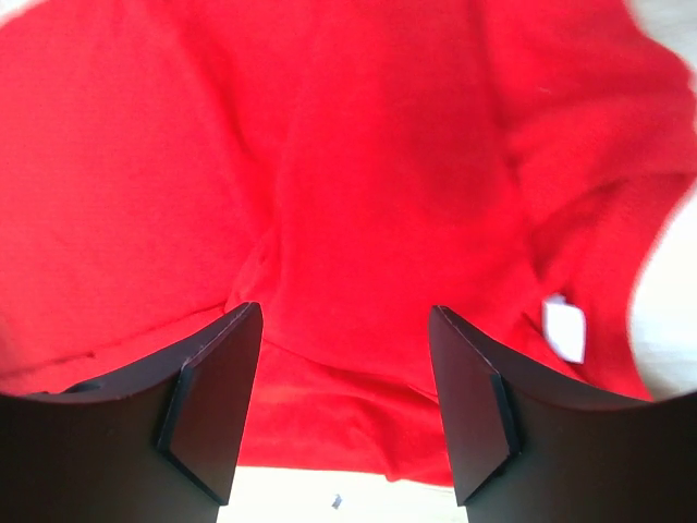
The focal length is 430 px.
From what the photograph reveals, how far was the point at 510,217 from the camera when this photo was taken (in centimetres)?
19.4

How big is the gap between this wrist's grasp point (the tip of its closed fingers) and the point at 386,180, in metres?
0.086

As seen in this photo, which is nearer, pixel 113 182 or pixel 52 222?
pixel 113 182

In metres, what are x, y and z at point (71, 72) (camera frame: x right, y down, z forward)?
(-0.180, -0.122, 0.273)

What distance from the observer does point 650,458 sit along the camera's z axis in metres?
0.045

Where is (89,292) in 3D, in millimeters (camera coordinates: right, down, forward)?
(-207, 25, 336)

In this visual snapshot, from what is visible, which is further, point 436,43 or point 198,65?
point 198,65

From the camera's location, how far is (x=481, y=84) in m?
0.182

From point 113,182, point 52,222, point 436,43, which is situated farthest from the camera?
point 52,222

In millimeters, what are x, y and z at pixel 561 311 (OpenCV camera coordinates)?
(95, 22, 190)

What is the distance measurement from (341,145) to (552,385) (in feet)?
0.533

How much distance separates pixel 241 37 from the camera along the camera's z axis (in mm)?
220

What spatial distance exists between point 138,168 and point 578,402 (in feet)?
0.935

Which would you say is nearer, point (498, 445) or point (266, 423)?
point (498, 445)

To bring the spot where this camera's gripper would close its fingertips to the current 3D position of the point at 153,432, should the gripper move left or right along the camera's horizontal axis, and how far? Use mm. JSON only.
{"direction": "left", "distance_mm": 30}

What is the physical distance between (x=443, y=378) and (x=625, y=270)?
11.4cm

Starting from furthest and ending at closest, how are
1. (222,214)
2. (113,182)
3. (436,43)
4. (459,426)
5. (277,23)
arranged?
1. (113,182)
2. (222,214)
3. (277,23)
4. (436,43)
5. (459,426)

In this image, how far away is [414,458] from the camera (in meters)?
0.248

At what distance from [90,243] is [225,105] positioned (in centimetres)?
16.7

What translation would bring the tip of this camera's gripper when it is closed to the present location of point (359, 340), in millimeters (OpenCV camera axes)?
(8, 26, 89)

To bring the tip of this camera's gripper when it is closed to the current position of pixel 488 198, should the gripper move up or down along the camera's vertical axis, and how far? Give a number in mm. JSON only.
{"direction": "up", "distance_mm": 46}

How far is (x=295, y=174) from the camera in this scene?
0.744 feet

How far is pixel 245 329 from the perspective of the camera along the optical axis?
128 mm

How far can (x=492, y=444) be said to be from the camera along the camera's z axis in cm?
8.3

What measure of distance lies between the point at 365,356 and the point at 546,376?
16.2cm

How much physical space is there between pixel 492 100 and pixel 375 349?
13.8cm

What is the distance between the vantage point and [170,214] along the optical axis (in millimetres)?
277
